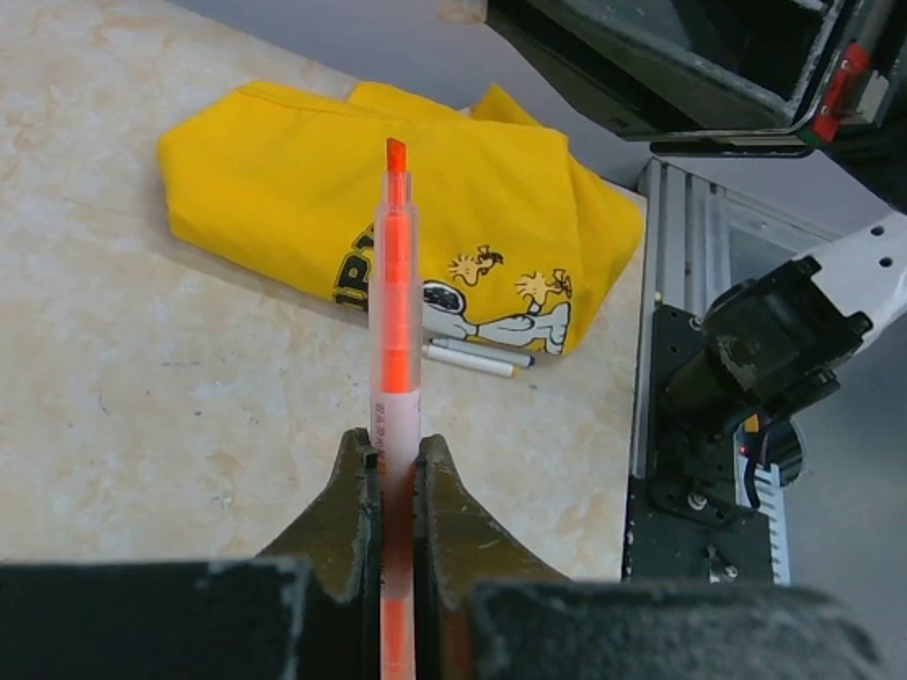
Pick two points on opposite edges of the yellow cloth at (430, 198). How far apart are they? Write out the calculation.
Physical span ≈ 38.1 cm
Opposite edges: (185, 124), (628, 258)
Span in pixels = sqrt((628 - 185)^2 + (258 - 124)^2) = 463 px
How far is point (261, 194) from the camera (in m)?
0.460
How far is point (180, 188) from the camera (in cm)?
45.0
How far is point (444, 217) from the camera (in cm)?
48.5
